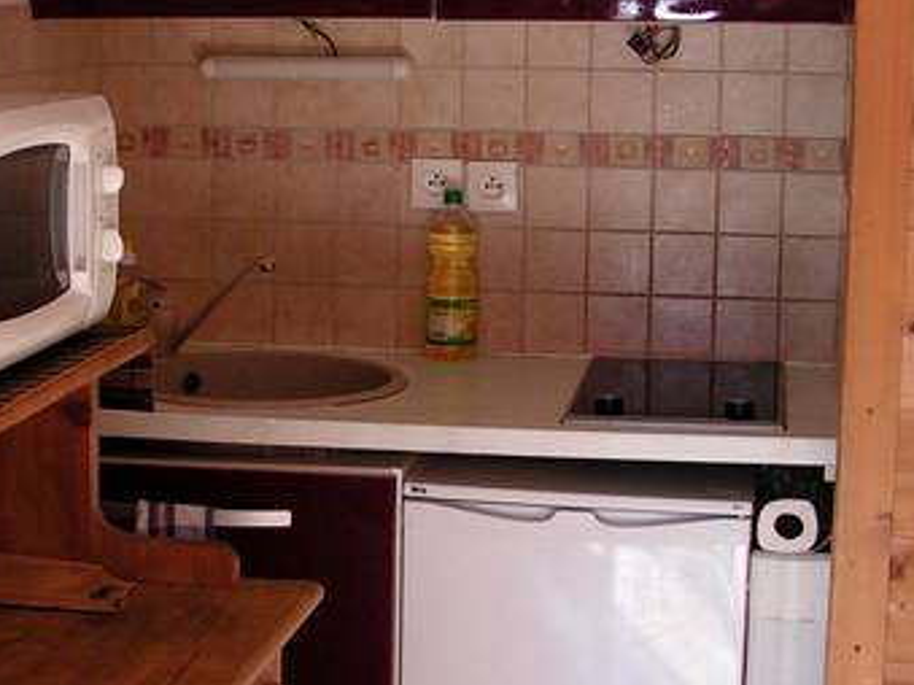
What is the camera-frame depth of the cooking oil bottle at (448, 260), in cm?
360.1
